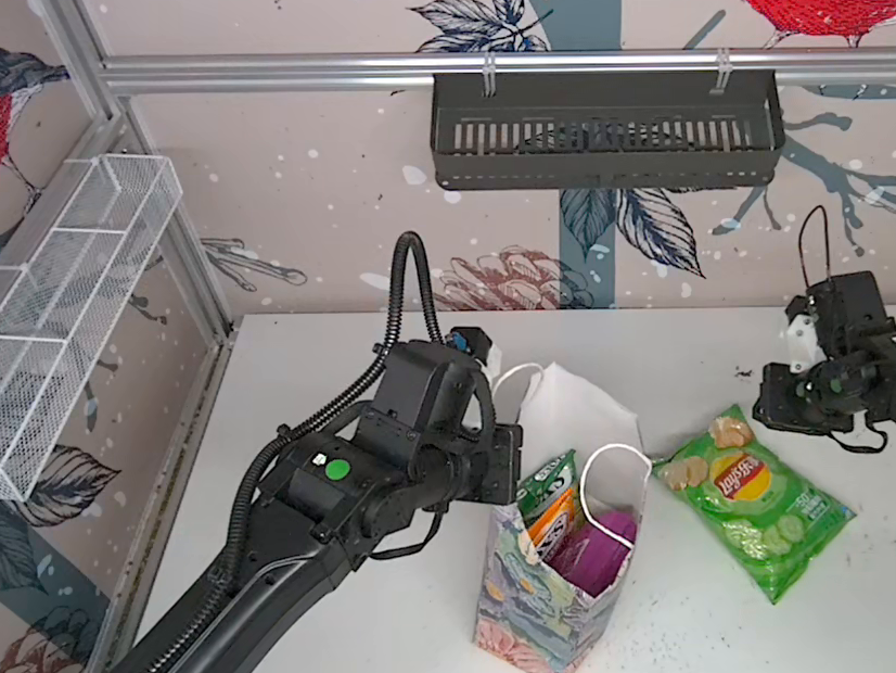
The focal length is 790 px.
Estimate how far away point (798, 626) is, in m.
0.93
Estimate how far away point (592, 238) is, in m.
1.18
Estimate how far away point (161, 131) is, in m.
1.02
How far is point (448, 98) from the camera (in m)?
0.95
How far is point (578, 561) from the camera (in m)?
0.81
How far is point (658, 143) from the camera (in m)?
1.07
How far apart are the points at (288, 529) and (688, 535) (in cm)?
61.3
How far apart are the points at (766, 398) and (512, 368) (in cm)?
28.6
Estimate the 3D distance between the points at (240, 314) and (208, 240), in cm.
13.5
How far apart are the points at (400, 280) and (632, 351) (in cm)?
72.8
